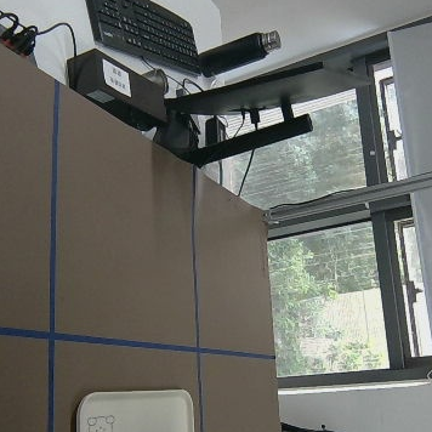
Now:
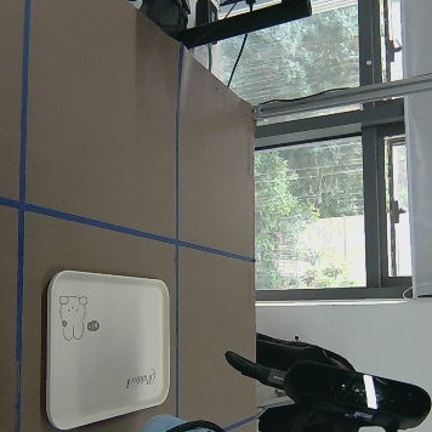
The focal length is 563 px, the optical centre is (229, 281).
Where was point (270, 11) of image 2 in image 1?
[273, 129]
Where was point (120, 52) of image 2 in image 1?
[138, 181]
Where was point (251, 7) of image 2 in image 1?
[256, 126]
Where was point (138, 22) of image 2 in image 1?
[154, 153]
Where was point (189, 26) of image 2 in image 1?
[200, 145]
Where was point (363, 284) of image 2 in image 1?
[386, 365]
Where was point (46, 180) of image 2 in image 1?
[74, 308]
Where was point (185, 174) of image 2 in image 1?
[202, 283]
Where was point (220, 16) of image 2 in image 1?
[228, 134]
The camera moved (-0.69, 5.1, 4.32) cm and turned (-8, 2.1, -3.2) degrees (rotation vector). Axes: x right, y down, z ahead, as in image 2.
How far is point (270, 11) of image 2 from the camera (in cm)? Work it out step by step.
Same point in image 1: (273, 129)
Lens distortion: small
Without the rotation = (273, 129) rotated by (8, -2.1, 3.2) degrees = (265, 44)
Disparity in y = 44 - 11 = 33 px
Pixels from centre = 44 - 281 = -237 px
Depth = (focal length * move down - pixels from centre * move ahead) / disparity = (563 * 5.1 - (-237) * 4.32) / 33 = (2871.3 - (-1023.84)) / 33 = 3895.14 / 33 = 118.0 cm
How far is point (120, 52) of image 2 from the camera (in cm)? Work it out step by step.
Same point in image 1: (138, 181)
Lens distortion: small
Without the rotation = (138, 181) rotated by (8, -2.1, 3.2) degrees = (121, 91)
Disparity in y = 91 - 52 = 39 px
Pixels from centre = 91 - 281 = -190 px
Depth = (focal length * move down - pixels from centre * move ahead) / disparity = (563 * 5.1 - (-190) * 4.32) / 39 = (2871.3 - (-820.8)) / 39 = 3692.1 / 39 = 94.7 cm
